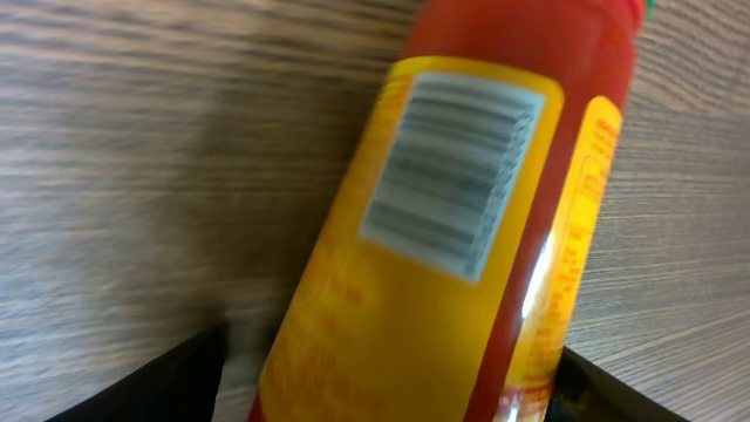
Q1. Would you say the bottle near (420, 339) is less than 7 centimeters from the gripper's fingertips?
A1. yes

